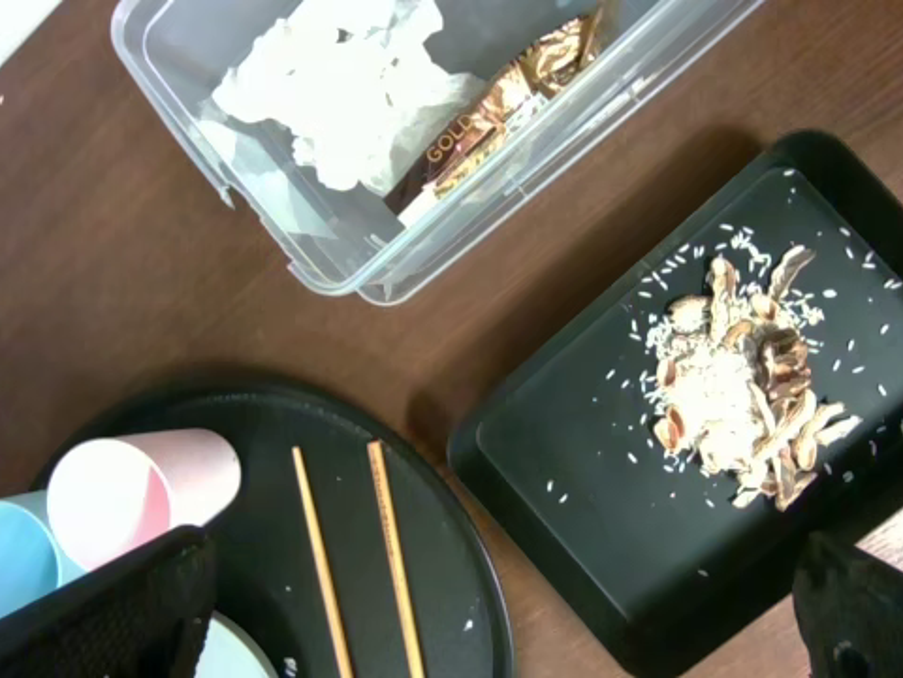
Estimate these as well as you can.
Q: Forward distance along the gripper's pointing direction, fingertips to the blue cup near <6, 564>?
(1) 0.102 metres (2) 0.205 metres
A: 2
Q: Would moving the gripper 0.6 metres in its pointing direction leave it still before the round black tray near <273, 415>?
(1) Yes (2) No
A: 2
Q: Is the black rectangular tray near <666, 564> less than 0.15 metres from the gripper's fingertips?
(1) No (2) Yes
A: 1
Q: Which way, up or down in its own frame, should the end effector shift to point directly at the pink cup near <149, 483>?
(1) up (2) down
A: 2
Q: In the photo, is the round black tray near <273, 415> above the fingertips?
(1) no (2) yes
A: 2
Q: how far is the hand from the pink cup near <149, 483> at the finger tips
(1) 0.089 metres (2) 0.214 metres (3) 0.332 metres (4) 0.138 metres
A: 3
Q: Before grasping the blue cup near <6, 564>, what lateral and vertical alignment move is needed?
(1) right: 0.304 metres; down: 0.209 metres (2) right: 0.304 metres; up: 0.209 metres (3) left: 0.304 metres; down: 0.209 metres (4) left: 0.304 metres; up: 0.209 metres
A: 3
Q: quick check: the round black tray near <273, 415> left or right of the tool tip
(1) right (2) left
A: 2
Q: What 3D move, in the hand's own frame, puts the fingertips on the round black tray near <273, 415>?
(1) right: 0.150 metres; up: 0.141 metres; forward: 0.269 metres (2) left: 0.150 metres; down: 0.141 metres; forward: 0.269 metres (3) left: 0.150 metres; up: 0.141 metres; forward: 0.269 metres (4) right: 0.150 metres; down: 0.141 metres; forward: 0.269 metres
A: 2
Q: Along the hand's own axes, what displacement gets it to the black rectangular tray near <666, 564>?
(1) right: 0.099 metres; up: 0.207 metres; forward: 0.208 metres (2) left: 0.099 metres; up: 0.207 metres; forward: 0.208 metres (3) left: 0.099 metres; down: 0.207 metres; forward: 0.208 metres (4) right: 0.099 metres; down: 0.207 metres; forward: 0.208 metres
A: 4
